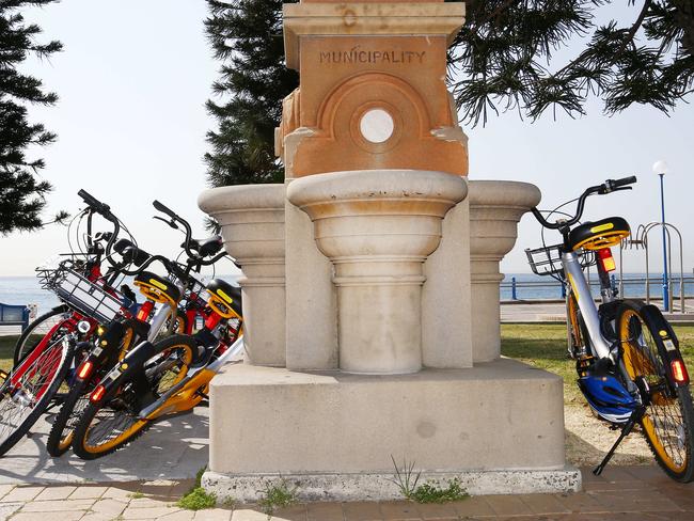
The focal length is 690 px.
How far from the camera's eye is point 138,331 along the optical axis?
4297 millimetres

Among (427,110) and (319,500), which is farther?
(427,110)

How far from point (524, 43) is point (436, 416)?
643 centimetres

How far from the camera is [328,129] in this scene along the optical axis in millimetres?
3691

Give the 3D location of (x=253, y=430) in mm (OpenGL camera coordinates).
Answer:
(-428, -780, -3168)

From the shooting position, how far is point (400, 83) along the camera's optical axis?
370 centimetres

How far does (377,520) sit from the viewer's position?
2881mm

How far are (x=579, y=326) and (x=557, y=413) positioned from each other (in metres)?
0.96

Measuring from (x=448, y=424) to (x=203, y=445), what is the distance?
1.87 meters

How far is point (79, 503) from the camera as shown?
3.21 m

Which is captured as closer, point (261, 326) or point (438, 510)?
point (438, 510)

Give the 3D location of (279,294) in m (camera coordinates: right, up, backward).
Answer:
(-0.39, -0.19, -3.95)

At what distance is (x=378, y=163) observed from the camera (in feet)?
12.1

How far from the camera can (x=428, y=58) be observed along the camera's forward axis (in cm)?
374

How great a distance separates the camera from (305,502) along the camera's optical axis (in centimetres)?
311

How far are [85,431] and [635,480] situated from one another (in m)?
2.85

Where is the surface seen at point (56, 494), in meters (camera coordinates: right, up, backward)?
(-1.41, -1.14, -3.36)

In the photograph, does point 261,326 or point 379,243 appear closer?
point 379,243

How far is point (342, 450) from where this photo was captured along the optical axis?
3178 mm

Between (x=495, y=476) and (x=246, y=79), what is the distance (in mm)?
14720

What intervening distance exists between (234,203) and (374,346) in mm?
1112
